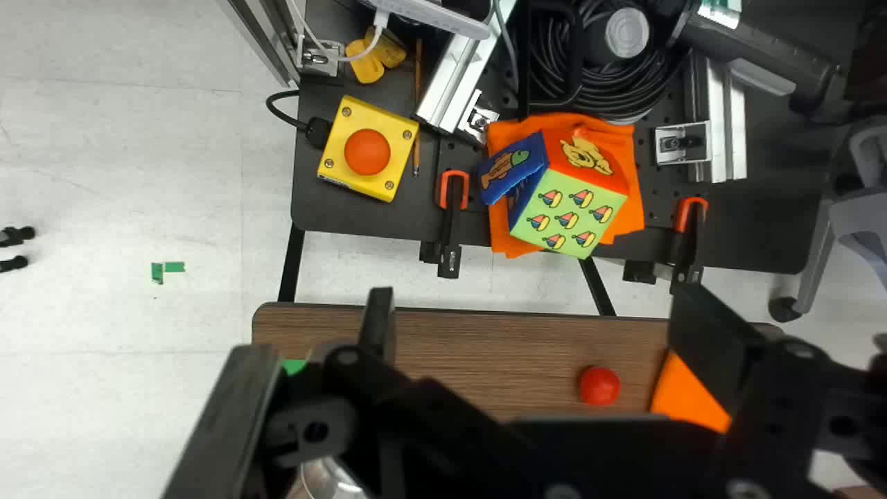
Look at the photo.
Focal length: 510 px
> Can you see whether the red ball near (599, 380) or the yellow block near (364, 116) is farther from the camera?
the red ball
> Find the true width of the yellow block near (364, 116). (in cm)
~6.6 cm
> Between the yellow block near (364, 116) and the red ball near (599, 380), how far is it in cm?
~38.8 cm
